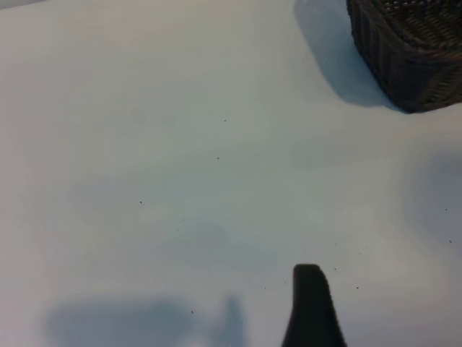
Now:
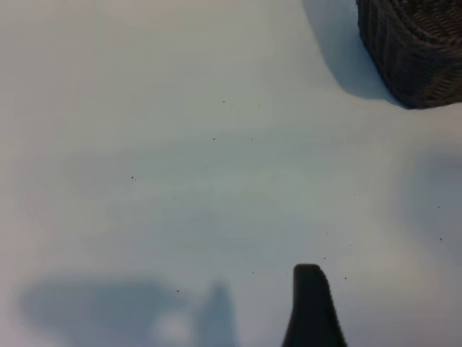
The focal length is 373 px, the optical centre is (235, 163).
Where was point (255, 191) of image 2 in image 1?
[262, 206]
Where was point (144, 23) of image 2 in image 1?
[143, 49]
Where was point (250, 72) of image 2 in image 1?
[249, 89]
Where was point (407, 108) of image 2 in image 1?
[407, 113]
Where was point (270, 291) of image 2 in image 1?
[283, 305]
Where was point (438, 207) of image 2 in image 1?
[445, 210]
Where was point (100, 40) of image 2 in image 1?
[102, 69]
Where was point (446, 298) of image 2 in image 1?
[460, 301]
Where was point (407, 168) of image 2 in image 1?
[411, 172]
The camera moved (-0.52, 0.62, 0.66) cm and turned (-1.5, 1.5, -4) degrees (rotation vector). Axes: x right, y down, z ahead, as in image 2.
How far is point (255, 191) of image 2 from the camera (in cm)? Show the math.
Match in image 1: (262, 206)
Lens distortion: small
With the camera's turn undone = (262, 206) rotated by (1.5, -1.5, 4) degrees = (249, 198)
Disparity in y = 198 - 191 = 7 px, too small to triangulate
Depth by eye ~ 34.7 cm
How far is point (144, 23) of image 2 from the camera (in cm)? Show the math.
Match in image 1: (143, 49)
Lens distortion: small
With the camera's turn undone = (143, 49) rotated by (1.5, -1.5, 4) degrees = (140, 31)
Disparity in y = 31 - 23 = 8 px, too small to triangulate
Depth by eye ~ 44.0 cm
